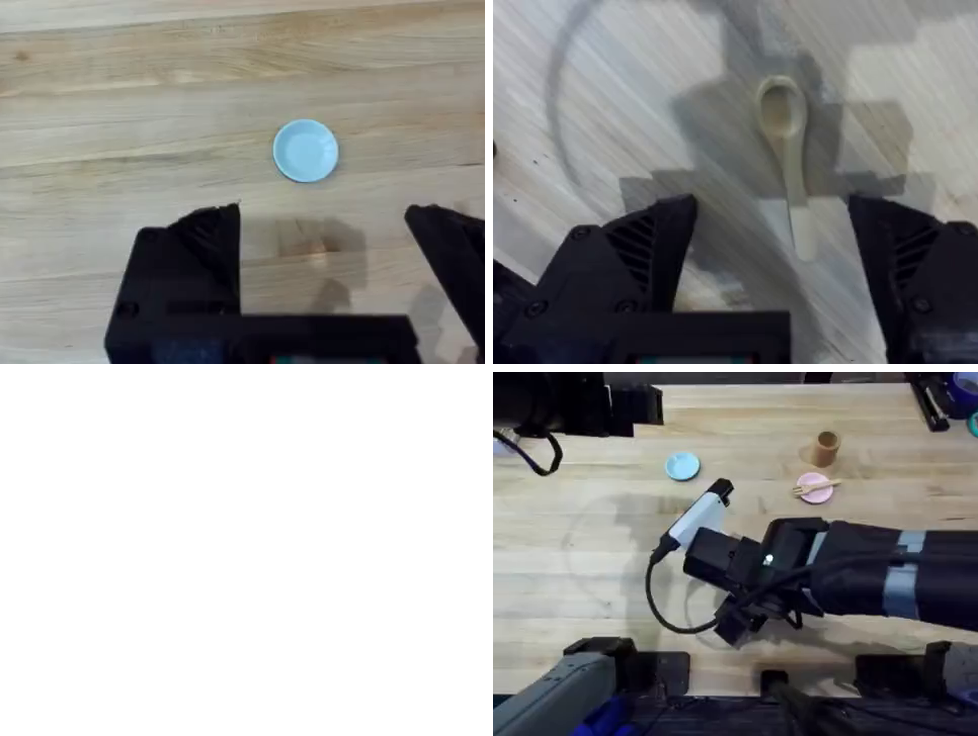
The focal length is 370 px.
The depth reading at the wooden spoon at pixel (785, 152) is 0.187 metres.
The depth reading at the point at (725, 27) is 0.165 metres.
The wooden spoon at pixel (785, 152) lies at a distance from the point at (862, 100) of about 0.045 metres.
